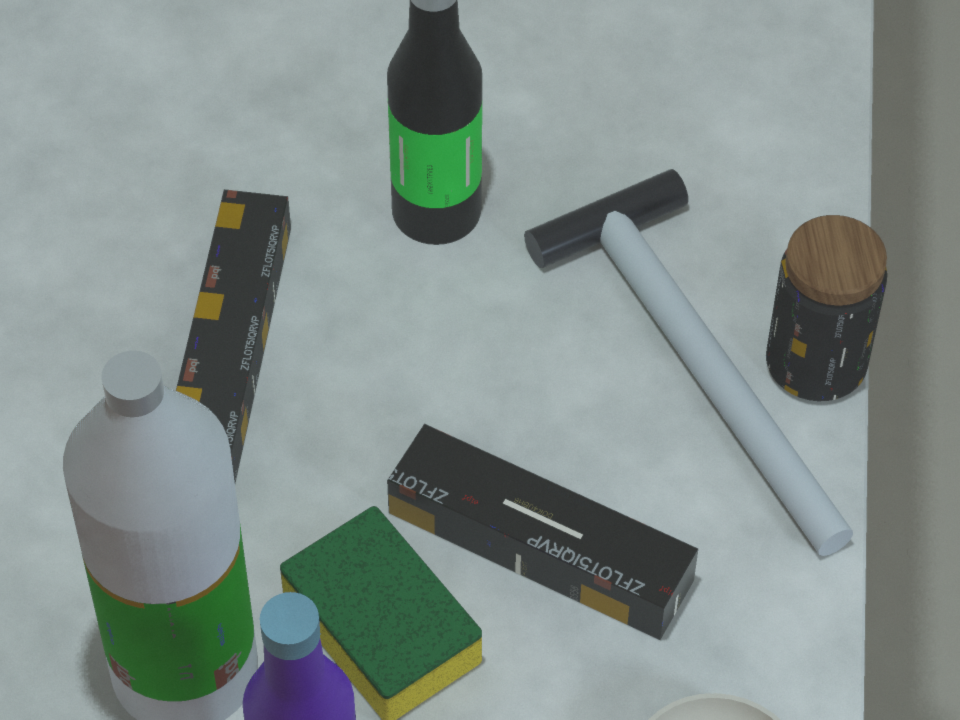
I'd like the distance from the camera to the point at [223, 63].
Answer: It's about 1.88 meters away.
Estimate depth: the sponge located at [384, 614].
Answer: Roughly 1.59 meters from the viewpoint.
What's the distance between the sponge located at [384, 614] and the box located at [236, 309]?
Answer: Estimated: 0.24 meters.
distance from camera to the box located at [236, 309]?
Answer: Around 1.71 meters.
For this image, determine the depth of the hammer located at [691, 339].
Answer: It's about 1.72 meters away.
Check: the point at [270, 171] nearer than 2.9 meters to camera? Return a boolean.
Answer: True
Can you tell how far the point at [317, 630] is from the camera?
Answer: 1.37 meters.
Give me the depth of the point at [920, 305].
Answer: I'd say 2.80 meters.
